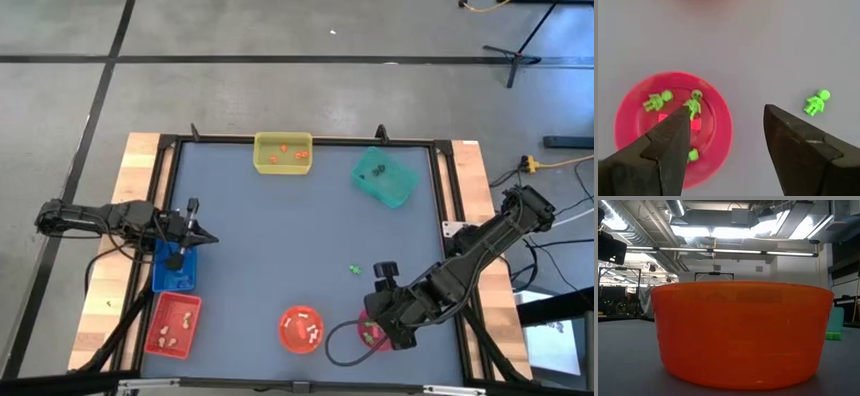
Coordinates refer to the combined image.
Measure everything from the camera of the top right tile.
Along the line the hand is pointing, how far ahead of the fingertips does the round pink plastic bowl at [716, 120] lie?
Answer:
0.131 m
